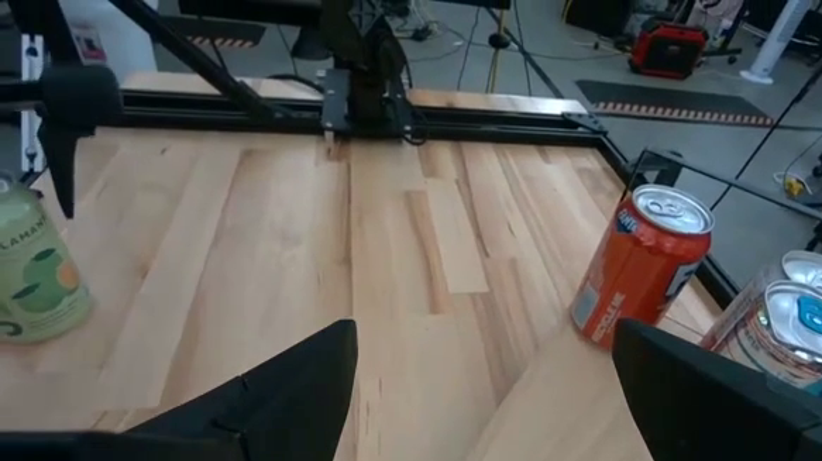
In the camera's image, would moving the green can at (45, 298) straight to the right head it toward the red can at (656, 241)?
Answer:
yes
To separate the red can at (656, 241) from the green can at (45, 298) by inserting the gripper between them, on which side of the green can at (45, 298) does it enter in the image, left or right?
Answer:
right
